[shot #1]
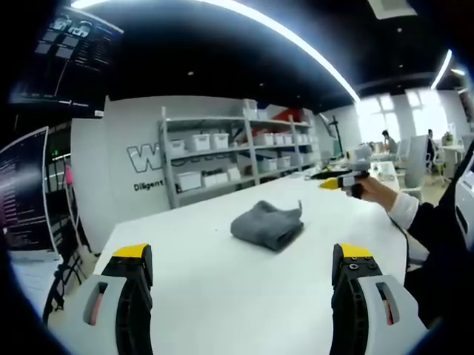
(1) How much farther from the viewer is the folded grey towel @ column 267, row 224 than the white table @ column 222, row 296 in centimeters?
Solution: 18.4 centimetres
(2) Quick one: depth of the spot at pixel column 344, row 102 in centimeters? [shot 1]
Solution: 446.1 centimetres
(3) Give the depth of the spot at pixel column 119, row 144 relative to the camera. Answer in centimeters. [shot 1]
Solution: 201.0 centimetres
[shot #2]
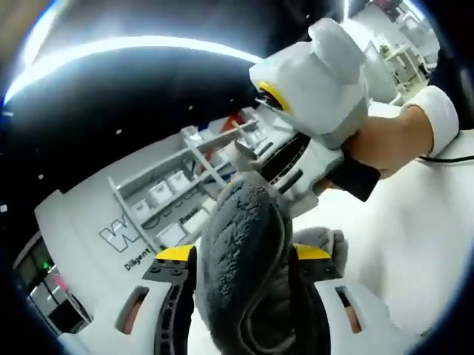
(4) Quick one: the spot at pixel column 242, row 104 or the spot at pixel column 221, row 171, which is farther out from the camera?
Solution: the spot at pixel column 242, row 104
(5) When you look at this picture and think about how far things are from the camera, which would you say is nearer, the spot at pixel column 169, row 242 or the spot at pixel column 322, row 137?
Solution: the spot at pixel column 322, row 137
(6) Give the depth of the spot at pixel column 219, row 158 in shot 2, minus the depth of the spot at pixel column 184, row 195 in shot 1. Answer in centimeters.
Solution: 85.6 centimetres
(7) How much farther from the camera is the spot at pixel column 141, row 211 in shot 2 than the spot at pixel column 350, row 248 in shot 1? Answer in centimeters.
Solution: 172.0 centimetres
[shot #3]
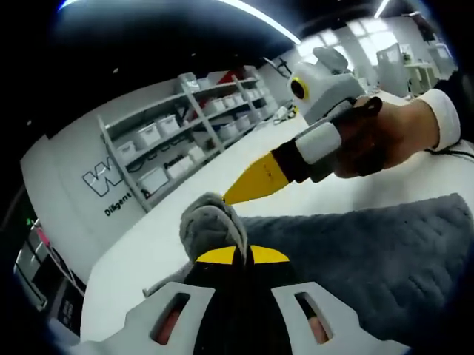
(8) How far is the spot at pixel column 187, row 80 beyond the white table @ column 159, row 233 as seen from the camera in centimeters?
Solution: 195.9 centimetres
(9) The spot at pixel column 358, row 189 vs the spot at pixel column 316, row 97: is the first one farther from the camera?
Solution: yes
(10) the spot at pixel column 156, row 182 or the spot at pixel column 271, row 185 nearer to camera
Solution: the spot at pixel column 271, row 185
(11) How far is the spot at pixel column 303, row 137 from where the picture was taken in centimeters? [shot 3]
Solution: 10.5 centimetres
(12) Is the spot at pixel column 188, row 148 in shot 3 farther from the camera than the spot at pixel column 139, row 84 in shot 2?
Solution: yes
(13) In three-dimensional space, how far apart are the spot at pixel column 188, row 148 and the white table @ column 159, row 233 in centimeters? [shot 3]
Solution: 268.5 centimetres
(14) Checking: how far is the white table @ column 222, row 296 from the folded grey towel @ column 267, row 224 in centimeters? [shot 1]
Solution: 23.1 centimetres
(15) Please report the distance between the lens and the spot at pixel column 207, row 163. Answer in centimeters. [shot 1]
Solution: 303.2 centimetres
